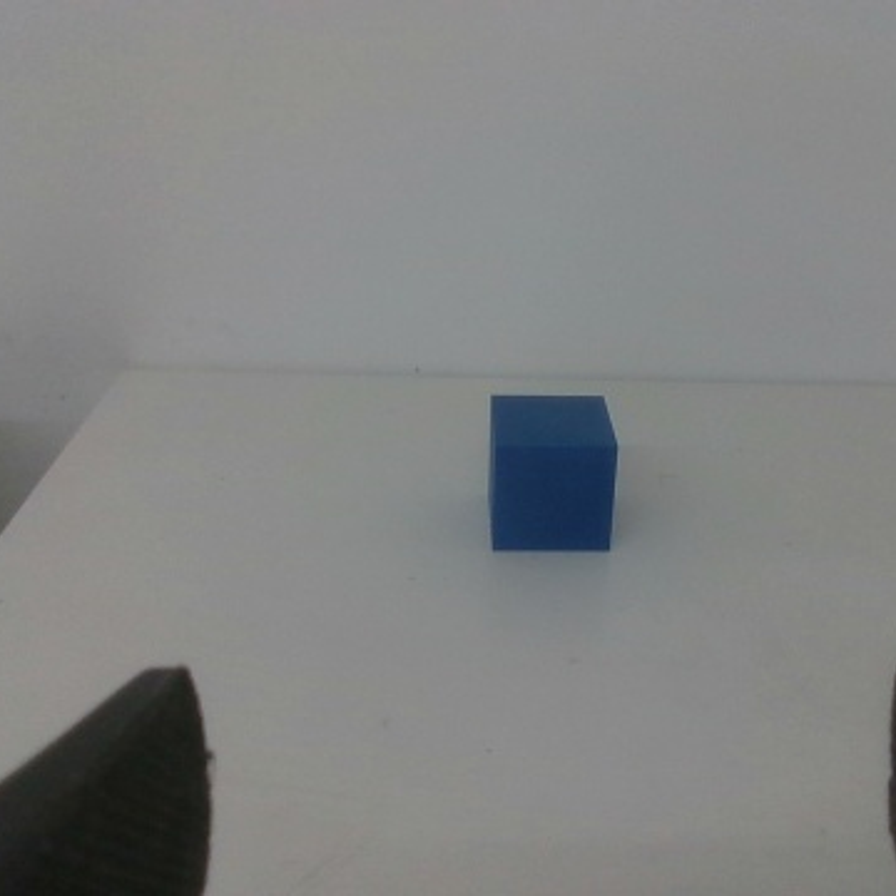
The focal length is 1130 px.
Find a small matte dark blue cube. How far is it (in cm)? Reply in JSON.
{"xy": [553, 439], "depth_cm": 47.2}
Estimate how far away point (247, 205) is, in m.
0.606
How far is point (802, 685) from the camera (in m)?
0.412
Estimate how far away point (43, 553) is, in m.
0.480
